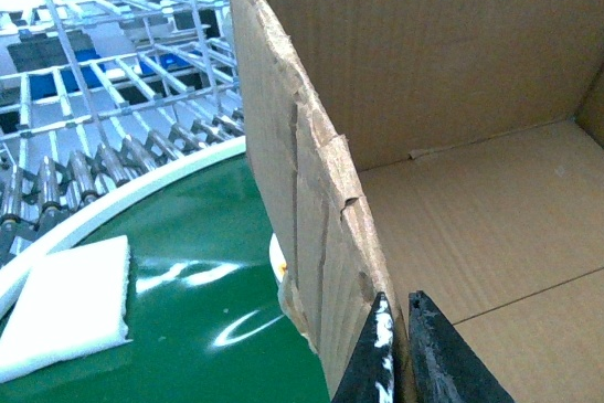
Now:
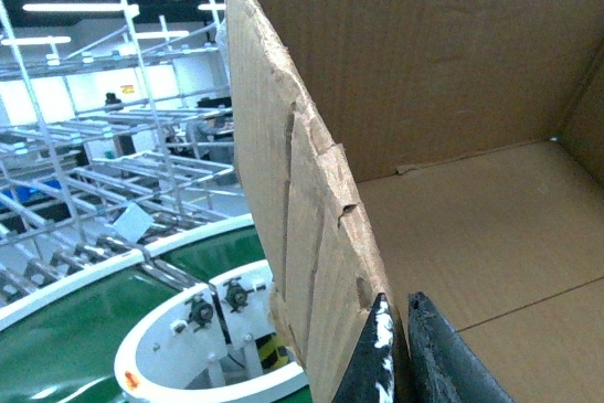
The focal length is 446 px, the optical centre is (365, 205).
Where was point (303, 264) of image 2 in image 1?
moved
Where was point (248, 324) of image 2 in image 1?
hidden
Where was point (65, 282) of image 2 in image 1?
[210, 152]
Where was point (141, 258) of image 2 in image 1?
hidden
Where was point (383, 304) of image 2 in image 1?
on the gripper
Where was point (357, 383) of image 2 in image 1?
on the gripper
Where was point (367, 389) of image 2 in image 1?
on the gripper
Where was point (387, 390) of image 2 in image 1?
on the gripper
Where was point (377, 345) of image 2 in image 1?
on the gripper
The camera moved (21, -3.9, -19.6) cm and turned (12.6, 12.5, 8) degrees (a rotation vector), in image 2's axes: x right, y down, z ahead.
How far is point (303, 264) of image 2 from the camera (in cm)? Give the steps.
Match in image 1: it moved, so can't triangulate
Estimated depth ≈ 15.5 cm
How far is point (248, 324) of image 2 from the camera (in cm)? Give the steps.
Match in image 1: hidden, so can't triangulate
Estimated depth ≈ 131.1 cm
